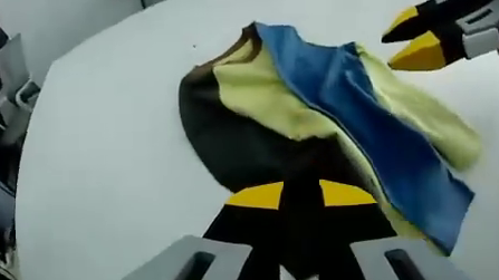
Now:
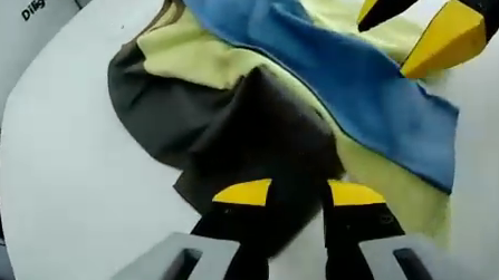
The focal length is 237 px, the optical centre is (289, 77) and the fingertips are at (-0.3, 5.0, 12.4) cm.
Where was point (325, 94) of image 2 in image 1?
[379, 167]
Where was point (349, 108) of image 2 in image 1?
[394, 181]
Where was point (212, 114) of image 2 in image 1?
[283, 162]
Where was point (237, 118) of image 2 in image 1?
[308, 173]
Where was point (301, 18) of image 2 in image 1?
[367, 92]
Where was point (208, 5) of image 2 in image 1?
[285, 55]
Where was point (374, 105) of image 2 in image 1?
[411, 181]
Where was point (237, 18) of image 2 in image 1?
[311, 77]
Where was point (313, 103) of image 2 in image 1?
[369, 174]
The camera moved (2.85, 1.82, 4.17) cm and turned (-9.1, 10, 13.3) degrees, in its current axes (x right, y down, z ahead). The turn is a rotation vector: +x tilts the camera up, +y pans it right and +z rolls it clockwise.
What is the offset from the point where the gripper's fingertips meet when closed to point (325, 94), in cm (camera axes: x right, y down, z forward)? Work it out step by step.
Match in image 1: (379, 167)
Lens distortion: too large to triangulate
Depth by eye ≈ 15.7 cm
Right of the camera = (x - centre x) * depth / focal length = (325 - 289) * 15.7 / 237 = 2.4 cm
Down from the camera = (y - centre y) * depth / focal length = (94 - 77) * 15.7 / 237 = 1.1 cm
From the fingertips = (right, down, depth) - fingertips = (2.4, 1.1, 15.7) - (-0.3, 5.0, 12.4) = (2.7, -3.9, 3.3) cm
Between the fingers? no
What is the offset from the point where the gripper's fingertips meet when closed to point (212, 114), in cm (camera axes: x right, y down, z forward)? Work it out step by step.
Match in image 1: (283, 162)
Lens distortion: small
With the camera's turn undone = (283, 162) rotated by (9.1, -10, -13.3) degrees = (258, 126)
Parallax in x = 258 - 212 = 46 px
Pixels from centre = 258 - 289 = -31 px
Depth = (focal length * move right - pixels from centre * move ahead) / parallax = (237 * 2.85 - (-31) * 4.17) / 46 = (675.45 - (-129.27)) / 46 = 804.72 / 46 = 17.5 cm
Right of the camera ≈ -5.9 cm
Down from the camera ≈ 2.9 cm
From the fingertips = (right, down, depth) - fingertips = (-5.9, 2.9, 17.5) - (-0.3, 5.0, 12.4) = (-5.6, -2.1, 5.1) cm
Between the fingers? no
